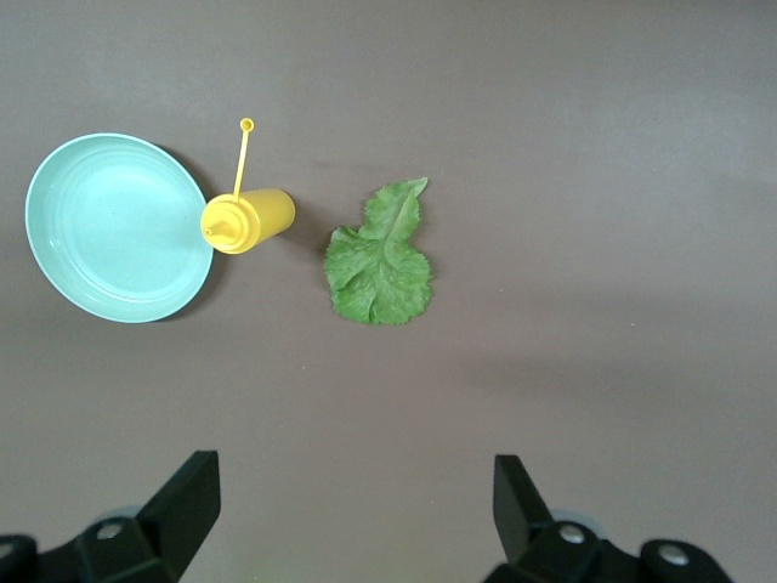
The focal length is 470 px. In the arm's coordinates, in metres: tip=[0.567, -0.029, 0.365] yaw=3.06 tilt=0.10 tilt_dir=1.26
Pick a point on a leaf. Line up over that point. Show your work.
Leaf: pixel (379, 276)
Spot straight below the gripper: (385, 278)
Offset right in the picture ≈ -0.007 m
Offset up in the picture ≈ 0.002 m
Picture right, in the arm's axes = (cos(yaw), sin(yaw)) = (cos(3.06), sin(3.06)) = (-0.997, 0.082)
Picture up, in the arm's axes = (-sin(yaw), cos(yaw)) = (-0.082, -0.997)
Move = offset right · picture right + offset up · picture up = -0.007 · (-0.997, 0.082) + 0.002 · (-0.082, -0.997) = (0.007, -0.003) m
New position = tip + move = (0.567, -0.029) + (0.007, -0.003) = (0.574, -0.032) m
Distance to move = √(0.007² + (-0.003)²) = 0.008 m
Lined up before moving (within 0.02 m)? 0.008 < 0.02, so yes
